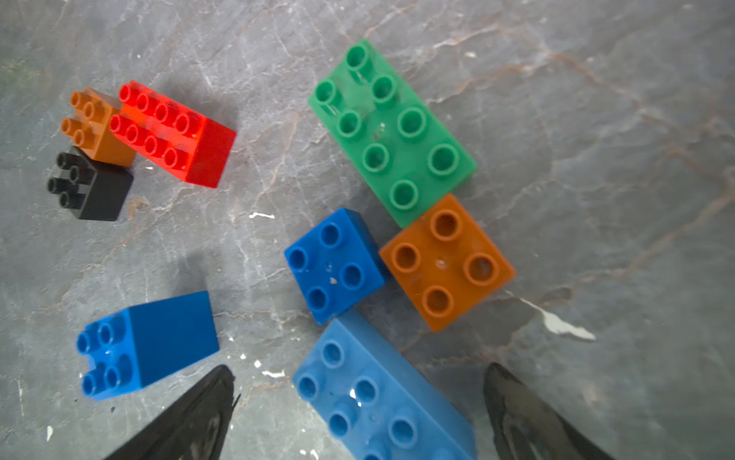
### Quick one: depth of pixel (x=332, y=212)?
The depth is 4.8 inches.

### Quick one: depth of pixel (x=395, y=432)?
The depth is 3.3 inches.

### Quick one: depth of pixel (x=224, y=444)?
The depth is 5.4 inches.

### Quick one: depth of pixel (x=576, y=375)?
The depth is 3.5 inches.

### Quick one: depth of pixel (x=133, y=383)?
The depth is 4.1 inches.

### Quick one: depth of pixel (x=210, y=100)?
The depth is 5.8 inches.

